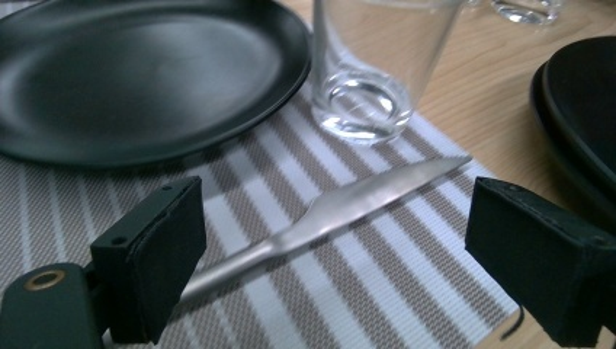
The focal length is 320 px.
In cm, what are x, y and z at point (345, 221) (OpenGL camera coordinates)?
(1.9, -2.4, -15.7)

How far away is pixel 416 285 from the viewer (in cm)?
13.9

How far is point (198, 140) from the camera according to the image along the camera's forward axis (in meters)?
0.174

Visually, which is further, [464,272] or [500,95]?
[500,95]

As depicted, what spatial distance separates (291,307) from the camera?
130 millimetres

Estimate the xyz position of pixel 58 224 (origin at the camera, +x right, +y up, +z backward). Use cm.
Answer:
(-11.8, -2.4, -14.9)

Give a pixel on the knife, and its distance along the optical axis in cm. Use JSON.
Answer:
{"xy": [342, 211], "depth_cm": 16.1}

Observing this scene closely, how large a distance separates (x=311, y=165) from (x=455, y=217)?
8.1 centimetres

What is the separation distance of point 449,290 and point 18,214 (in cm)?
20.5

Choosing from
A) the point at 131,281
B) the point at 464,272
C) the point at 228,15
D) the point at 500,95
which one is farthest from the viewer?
the point at 228,15

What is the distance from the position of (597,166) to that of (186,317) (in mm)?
189

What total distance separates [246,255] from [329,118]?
0.096 m

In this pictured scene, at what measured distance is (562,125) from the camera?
0.157m

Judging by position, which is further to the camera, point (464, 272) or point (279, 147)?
point (279, 147)

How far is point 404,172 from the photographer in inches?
6.98

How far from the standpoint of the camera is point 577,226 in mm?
64

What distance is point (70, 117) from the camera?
0.605ft

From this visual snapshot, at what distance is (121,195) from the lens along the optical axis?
161 millimetres
